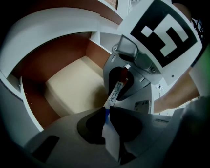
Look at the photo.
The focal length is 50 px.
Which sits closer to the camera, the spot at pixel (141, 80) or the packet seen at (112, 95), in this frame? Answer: Going with the spot at pixel (141, 80).
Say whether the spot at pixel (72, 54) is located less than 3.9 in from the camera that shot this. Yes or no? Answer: No.
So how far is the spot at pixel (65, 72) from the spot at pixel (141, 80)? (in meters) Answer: roughly 0.27 m
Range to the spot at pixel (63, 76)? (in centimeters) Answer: I'd estimate 17 cm.
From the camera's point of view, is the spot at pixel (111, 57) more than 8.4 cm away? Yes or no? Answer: Yes.
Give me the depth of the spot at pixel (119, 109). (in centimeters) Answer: Roughly 7 cm from the viewpoint.
